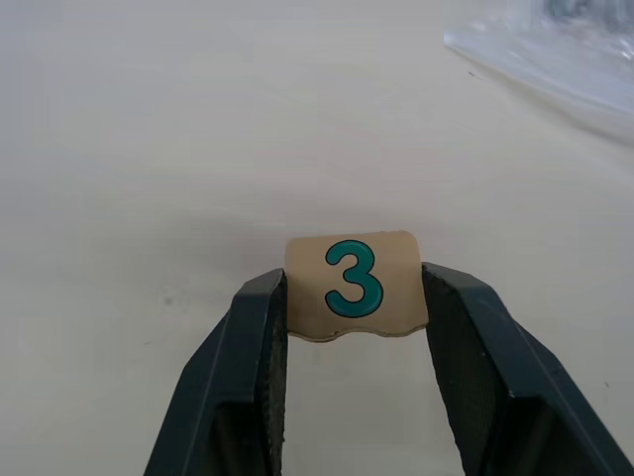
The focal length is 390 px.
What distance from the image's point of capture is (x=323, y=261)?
101 mm

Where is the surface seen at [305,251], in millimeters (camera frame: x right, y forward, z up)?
(-4, 103, -4)

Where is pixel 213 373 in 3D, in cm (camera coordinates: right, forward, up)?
(-1.7, 6.1, -2.1)

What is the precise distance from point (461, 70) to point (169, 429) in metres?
0.320

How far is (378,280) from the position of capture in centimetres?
9.8

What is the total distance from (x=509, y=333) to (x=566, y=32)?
39.3 cm

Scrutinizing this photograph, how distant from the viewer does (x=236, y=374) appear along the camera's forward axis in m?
0.060

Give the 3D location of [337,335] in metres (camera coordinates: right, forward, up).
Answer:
(0.004, 0.093, -0.023)

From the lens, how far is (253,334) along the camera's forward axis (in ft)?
0.217

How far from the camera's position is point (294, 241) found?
4.15 inches

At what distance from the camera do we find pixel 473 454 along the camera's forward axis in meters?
0.067

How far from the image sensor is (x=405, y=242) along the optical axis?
0.103m

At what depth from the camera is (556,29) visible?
0.347 m

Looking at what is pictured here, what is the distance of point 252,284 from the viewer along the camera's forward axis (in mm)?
86

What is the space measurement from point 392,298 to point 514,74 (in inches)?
11.14
